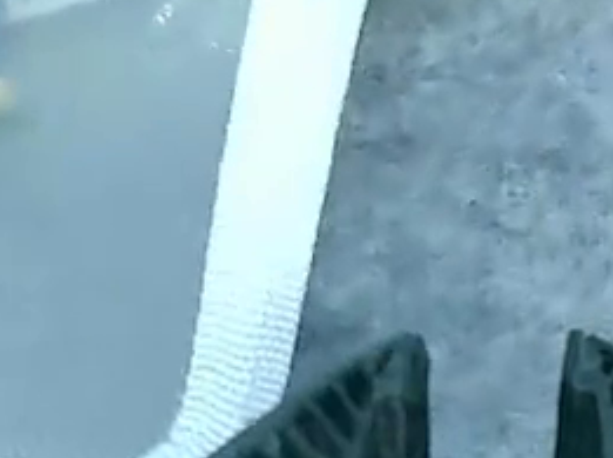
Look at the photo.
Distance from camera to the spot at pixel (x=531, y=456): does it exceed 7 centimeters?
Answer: Yes
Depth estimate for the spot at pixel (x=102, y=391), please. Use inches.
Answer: 7.3 inches
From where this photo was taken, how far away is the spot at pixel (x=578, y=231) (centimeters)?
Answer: 17.4 centimeters
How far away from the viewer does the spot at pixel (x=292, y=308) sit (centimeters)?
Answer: 16.4 centimeters
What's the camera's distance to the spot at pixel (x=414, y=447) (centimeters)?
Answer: 11.7 centimeters
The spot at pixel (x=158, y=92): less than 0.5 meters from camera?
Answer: Yes
